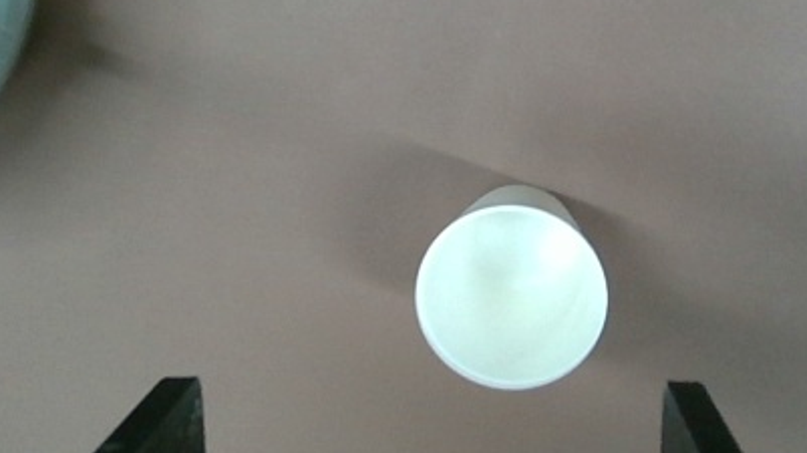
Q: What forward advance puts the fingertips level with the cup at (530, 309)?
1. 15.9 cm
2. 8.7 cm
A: 1.
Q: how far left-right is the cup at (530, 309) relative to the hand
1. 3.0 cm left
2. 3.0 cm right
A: 2.
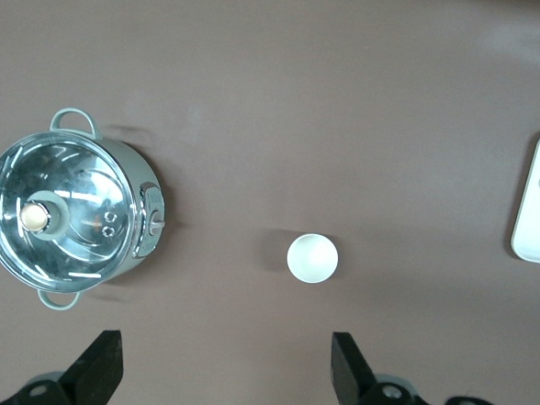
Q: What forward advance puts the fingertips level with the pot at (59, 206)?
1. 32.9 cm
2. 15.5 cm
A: 1.
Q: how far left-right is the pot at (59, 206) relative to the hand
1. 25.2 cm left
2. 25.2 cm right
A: 1.
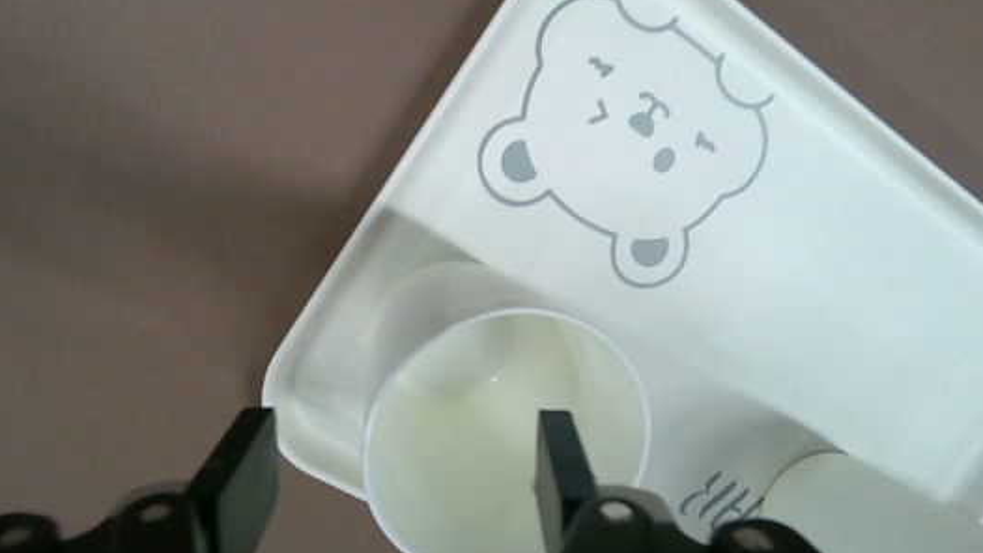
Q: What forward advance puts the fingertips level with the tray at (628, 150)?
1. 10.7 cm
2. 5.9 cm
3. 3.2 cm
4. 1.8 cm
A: 1.
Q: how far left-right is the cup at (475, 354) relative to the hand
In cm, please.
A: 1.9 cm right
